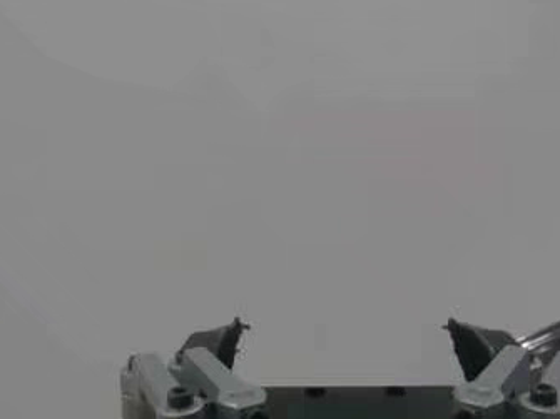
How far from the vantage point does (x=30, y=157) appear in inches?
24.18

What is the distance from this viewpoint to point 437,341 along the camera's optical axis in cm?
64.9

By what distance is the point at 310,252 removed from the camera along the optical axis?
25.25 inches

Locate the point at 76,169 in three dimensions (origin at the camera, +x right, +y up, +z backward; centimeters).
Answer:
(-22.2, 4.4, -61.8)

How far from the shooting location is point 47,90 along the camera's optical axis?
62.8 centimetres

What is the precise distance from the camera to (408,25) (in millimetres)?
707

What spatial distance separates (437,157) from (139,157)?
36.0cm

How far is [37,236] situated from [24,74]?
7.16 inches

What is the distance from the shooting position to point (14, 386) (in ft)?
1.888

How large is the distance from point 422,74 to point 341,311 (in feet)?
1.043

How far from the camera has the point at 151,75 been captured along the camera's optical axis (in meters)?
0.645

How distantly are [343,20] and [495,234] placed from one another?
33.3 cm

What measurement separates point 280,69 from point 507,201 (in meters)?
0.335

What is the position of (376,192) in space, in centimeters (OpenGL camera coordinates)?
(11.9, 2.0, -66.6)

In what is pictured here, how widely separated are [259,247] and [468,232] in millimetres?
264

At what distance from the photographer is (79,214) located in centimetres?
61.2

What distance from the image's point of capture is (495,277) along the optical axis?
675 mm

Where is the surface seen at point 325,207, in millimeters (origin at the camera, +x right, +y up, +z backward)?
(55, 2, -653)
